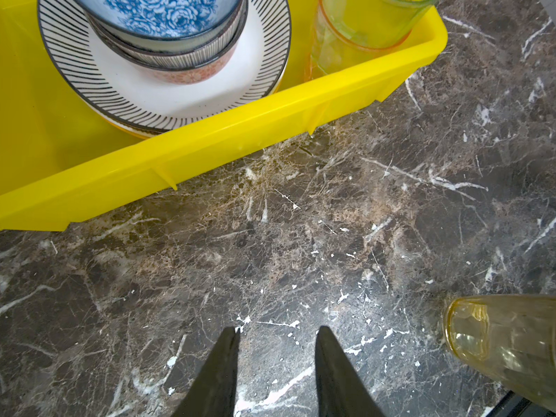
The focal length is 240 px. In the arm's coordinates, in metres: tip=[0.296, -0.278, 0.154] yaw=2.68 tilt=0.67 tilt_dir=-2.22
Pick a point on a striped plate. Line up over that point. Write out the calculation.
Striped plate: pixel (148, 106)
Where the gripper would land: (252, 292)
Offset right in the image ~ -0.098 m
Offset up in the image ~ 0.154 m
Image right, in the arm's axes = (cos(yaw), sin(yaw)) = (cos(2.68), sin(2.68)) = (-0.895, 0.445)
Image up, in the arm's axes = (-sin(yaw), cos(yaw)) = (-0.445, -0.895)
Move = offset right * image right + offset up * image up = -0.098 * (-0.895, 0.445) + 0.154 * (-0.445, -0.895) = (0.019, -0.181) m
New position = tip + move = (0.296, -0.278) + (0.019, -0.181) = (0.315, -0.459) m
Distance to move = sqrt(0.019**2 + (-0.181)**2) = 0.182 m
Lined up before moving (within 0.02 m)? 0.182 >= 0.02, so no
